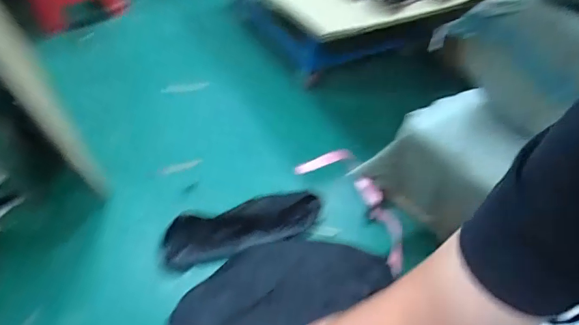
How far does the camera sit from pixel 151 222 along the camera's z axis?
1.216 meters

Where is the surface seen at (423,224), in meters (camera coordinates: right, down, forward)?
(0.335, 0.156, 1.043)

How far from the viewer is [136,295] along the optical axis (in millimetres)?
1190

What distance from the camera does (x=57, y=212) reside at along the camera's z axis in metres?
1.145

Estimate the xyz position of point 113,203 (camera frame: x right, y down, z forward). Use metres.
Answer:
(-0.501, 0.117, 1.186)

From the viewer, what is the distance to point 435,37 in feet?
2.504

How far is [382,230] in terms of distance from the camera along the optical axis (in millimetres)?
1084

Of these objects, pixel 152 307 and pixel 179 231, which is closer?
pixel 179 231

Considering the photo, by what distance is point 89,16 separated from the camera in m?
2.012

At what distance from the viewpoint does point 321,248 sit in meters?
1.061

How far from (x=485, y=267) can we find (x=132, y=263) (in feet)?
3.647

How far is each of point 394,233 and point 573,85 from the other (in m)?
0.548

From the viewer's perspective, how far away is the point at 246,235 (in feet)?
3.452

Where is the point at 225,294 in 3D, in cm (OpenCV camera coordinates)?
(-14.7, 30.4, 96.0)

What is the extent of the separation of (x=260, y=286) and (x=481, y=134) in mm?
595

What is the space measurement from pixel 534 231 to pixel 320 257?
2.684 feet

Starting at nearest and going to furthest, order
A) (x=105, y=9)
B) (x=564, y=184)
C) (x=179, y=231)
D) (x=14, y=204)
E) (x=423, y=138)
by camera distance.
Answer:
1. (x=564, y=184)
2. (x=423, y=138)
3. (x=179, y=231)
4. (x=14, y=204)
5. (x=105, y=9)

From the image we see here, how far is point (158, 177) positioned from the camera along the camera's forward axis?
4.029 ft

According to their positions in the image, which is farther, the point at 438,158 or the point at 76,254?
the point at 76,254

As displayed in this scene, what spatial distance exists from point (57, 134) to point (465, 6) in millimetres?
1274

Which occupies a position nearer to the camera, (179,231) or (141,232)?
(179,231)

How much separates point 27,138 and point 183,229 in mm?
483

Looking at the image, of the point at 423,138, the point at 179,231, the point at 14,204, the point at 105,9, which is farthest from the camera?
the point at 105,9
